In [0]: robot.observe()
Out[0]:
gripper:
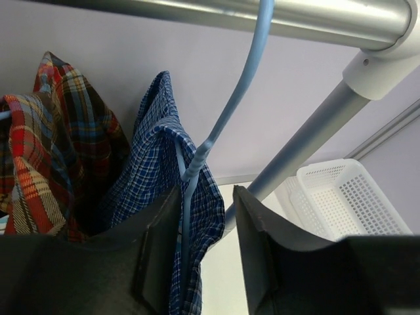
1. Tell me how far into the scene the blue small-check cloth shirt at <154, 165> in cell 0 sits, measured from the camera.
0.19 m.
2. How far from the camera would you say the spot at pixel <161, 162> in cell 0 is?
0.19 m.
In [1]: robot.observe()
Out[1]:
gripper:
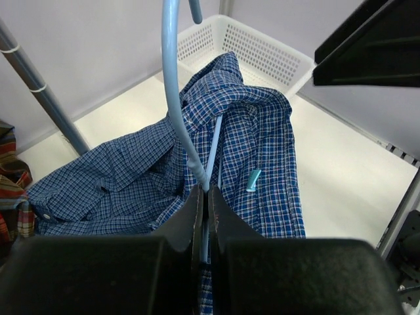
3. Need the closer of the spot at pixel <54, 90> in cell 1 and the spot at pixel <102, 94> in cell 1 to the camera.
The spot at pixel <54, 90> in cell 1.
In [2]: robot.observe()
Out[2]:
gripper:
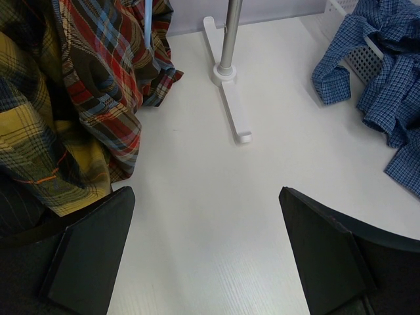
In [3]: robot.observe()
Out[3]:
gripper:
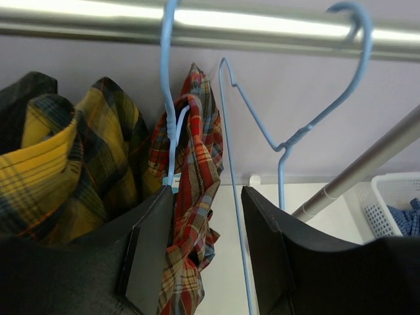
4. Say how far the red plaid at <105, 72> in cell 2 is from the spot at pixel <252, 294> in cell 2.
0.39 m.
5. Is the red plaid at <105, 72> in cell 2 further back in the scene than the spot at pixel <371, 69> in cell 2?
No.
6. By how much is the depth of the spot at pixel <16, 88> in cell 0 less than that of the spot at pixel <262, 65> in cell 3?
0.09 m.
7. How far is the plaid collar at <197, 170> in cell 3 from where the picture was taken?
0.22 m.
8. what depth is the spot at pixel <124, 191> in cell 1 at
0.47 m.
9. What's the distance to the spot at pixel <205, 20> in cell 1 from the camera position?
0.75 m.
